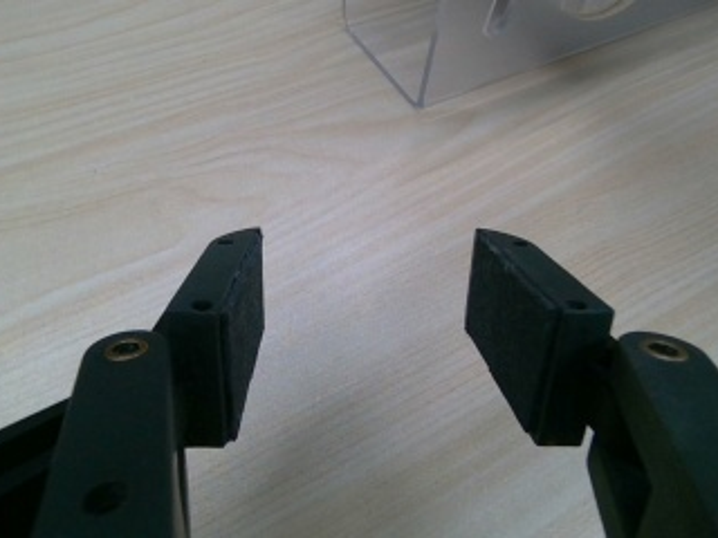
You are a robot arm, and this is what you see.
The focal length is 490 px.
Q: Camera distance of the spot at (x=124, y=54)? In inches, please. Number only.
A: 8.2
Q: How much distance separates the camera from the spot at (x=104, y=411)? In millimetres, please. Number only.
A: 59
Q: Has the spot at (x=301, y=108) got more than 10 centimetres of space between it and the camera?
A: yes
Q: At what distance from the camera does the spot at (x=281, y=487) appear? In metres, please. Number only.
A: 0.126
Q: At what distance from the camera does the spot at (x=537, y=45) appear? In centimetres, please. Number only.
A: 21.1
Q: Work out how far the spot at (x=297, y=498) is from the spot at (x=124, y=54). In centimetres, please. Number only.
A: 19.6
